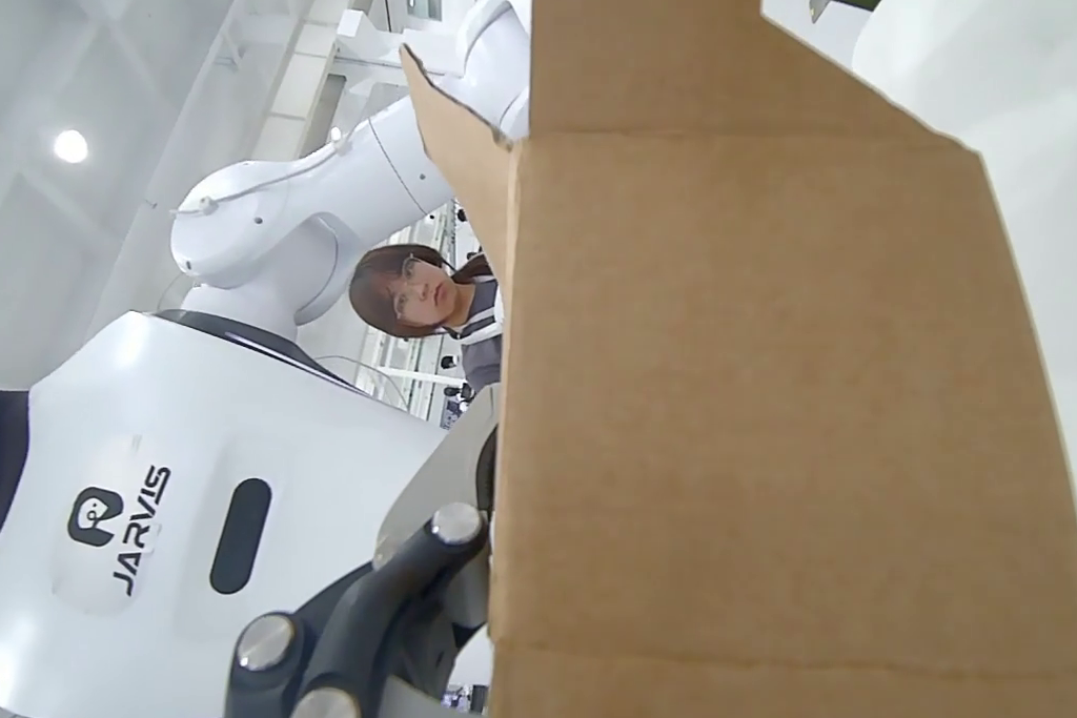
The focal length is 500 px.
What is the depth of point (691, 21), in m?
0.068
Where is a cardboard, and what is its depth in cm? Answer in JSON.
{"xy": [799, 698], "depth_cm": 5.0}
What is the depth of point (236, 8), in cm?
432.0
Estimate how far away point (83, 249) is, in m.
3.785
